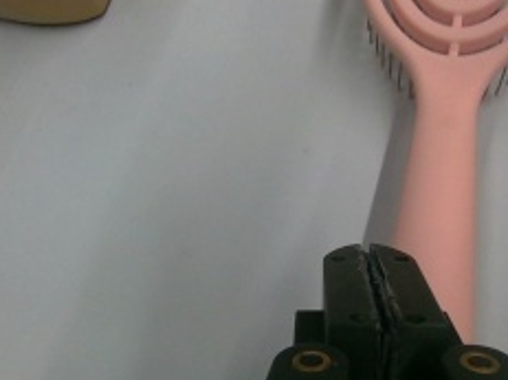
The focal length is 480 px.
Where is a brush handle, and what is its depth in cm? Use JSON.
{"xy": [434, 233], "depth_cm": 13.8}
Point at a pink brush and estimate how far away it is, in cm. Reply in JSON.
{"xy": [465, 36], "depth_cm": 15.8}
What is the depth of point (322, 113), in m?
0.186
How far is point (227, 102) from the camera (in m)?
0.191
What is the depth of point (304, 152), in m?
0.183
